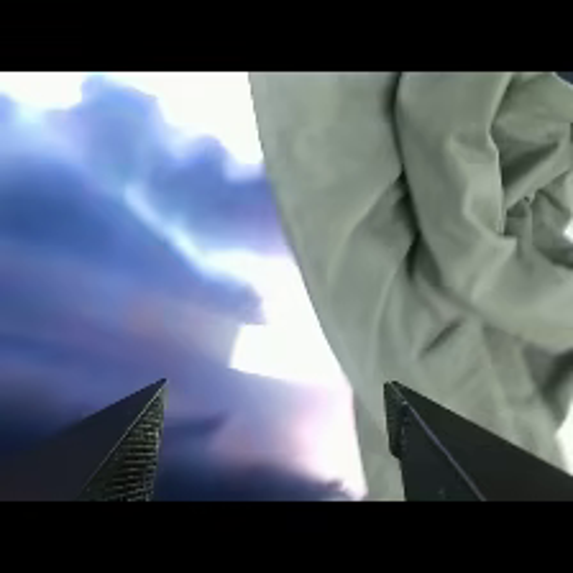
[request] I want to know how far the point at <188, 93> is from the camera. A rough figure will do.
[reply] 285mm
[request] How far does the point at <149, 95> sit from the point at <338, 180>? A rough figure will do.
[reply] 111mm
[request] how far apart the point at <303, 136> and the point at <188, 93>
A rough figure will do.
[reply] 67mm
[request] What's the camera depth reading for the point at <303, 136>? A rough figure will do.
[reply] 320mm
[request] Give me the range from the camera to the point at <321, 134>. A rough figure will do.
[reply] 325mm
